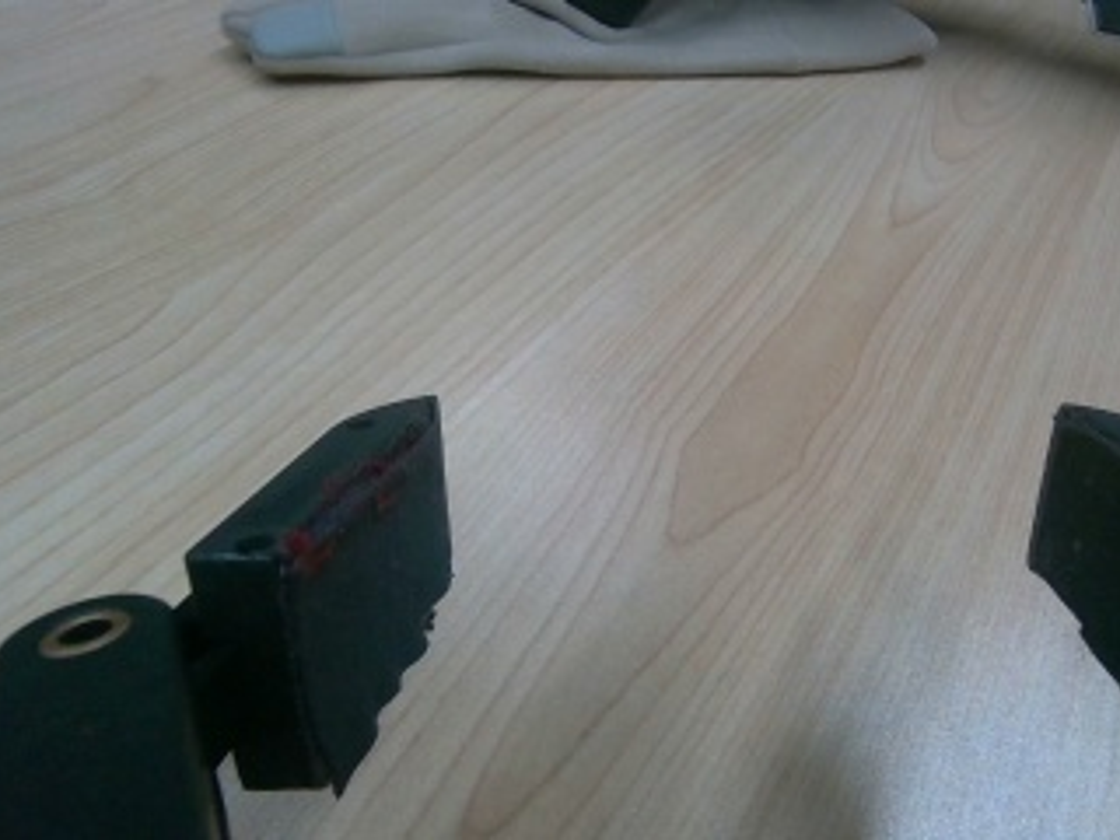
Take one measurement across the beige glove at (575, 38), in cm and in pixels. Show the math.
Actual size ~ 25.2 cm
Edges: (229, 38), (932, 38)
Size in the image = 932 - 229 = 703 px
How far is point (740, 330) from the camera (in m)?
0.18
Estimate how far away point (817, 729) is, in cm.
12.3
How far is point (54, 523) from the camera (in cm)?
13.5
